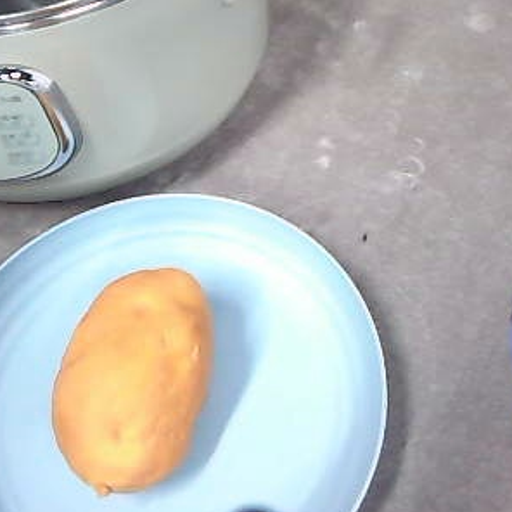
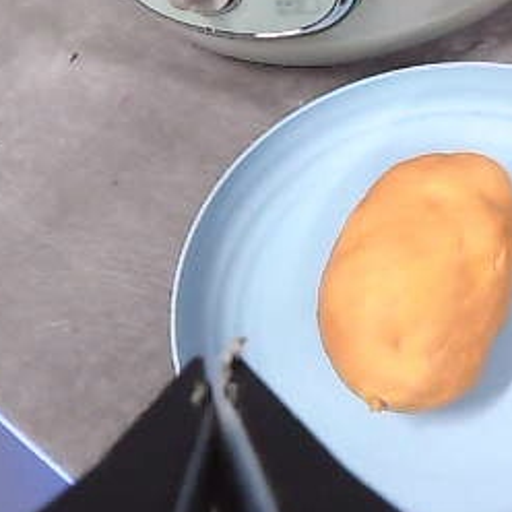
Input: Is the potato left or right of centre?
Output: right
